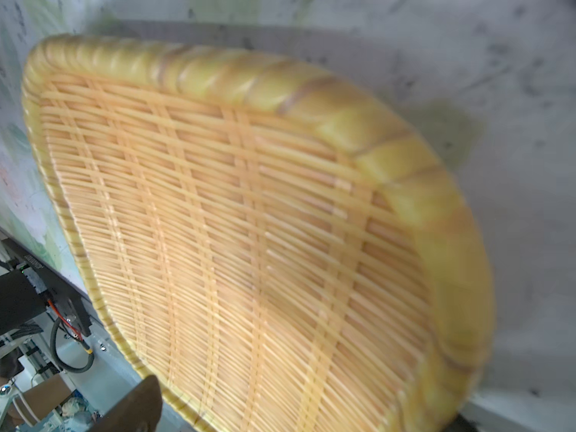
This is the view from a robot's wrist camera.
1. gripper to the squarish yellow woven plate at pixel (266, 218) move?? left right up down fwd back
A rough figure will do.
0 centimeters left, 6 centimeters up and 2 centimeters forward to reach the squarish yellow woven plate.
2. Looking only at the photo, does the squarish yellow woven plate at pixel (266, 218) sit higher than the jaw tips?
Yes.
